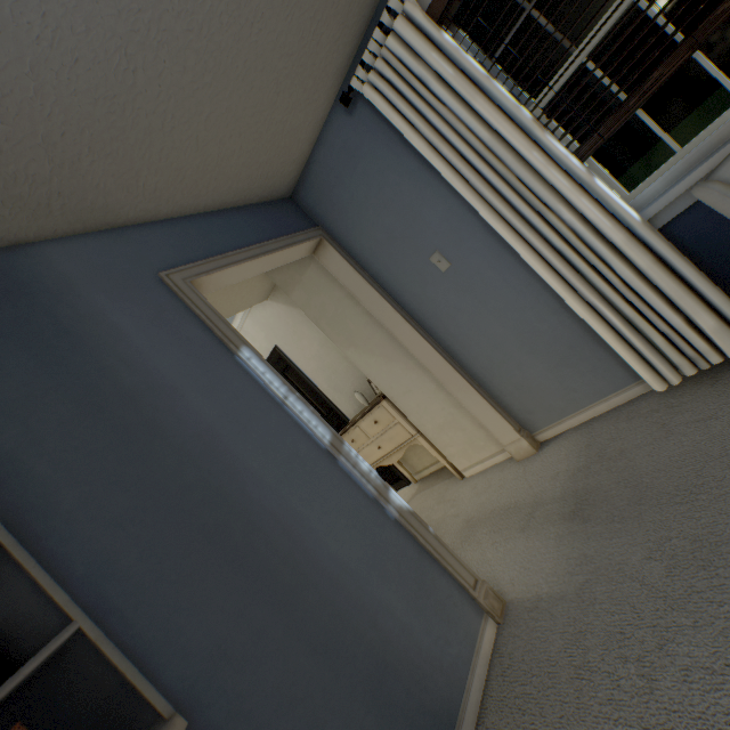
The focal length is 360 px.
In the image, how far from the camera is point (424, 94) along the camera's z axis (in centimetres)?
180

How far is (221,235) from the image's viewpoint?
2055 mm

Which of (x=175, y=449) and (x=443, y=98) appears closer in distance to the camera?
(x=175, y=449)

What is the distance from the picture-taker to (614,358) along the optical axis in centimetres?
209

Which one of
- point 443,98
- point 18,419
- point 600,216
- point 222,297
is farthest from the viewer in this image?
point 222,297

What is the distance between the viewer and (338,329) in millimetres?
3006

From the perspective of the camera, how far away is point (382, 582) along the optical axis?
57.0 inches

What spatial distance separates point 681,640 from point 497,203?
5.91 feet

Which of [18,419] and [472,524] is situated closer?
[18,419]

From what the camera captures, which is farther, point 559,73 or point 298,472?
point 559,73

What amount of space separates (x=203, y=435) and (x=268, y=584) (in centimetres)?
58

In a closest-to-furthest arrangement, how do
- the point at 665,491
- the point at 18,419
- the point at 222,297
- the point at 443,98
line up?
the point at 18,419 → the point at 665,491 → the point at 443,98 → the point at 222,297

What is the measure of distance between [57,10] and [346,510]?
1842 mm

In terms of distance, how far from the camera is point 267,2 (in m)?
1.43

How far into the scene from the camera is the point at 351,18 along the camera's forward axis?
1.82 m

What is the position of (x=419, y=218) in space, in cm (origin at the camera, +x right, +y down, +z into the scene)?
(34, -91, 227)

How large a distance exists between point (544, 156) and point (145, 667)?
2.37m

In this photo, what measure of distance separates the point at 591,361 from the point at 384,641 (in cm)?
183

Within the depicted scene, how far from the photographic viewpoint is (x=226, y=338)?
1.67 meters

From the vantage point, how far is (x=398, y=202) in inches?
90.1

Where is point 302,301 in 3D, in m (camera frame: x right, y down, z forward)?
(-0.52, -0.53, 3.06)

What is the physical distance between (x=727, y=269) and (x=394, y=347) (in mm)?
1862

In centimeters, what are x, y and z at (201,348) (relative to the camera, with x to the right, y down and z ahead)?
(-71, -7, 159)
